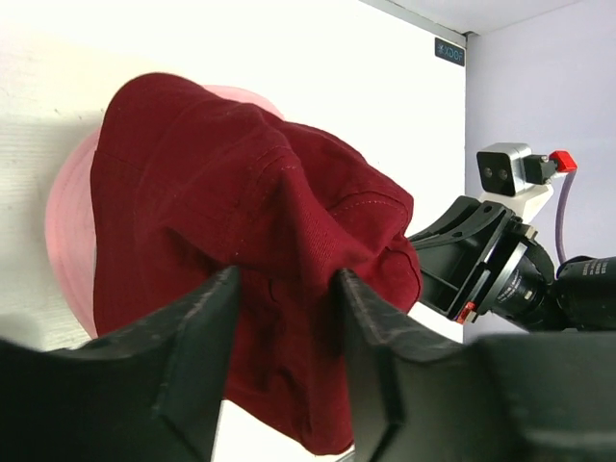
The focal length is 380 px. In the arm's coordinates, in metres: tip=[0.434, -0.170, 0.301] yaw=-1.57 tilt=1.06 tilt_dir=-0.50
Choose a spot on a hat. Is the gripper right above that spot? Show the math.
Hat: pixel (208, 183)
Where the gripper would land: (287, 277)
Error right in the image ≈ -0.026 m
Error up in the image ≈ 0.036 m
Image right, in the arm's axes = (cos(yaw), sin(yaw)) = (cos(-1.57), sin(-1.57)) = (0.001, -1.000)
Image up, in the arm's axes = (-sin(yaw), cos(yaw)) = (1.000, 0.001)
Move = error right × image right + error up × image up = -0.026 × (0.001, -1.000) + 0.036 × (1.000, 0.001) = (0.036, 0.026) m
Goal = tip + move = (0.434, -0.170) + (0.036, 0.026) = (0.470, -0.144) m
Length of the move = √(0.036² + 0.026²) = 0.044 m
Lined up (within 0.02 m)? 0.044 ≥ 0.02, so no
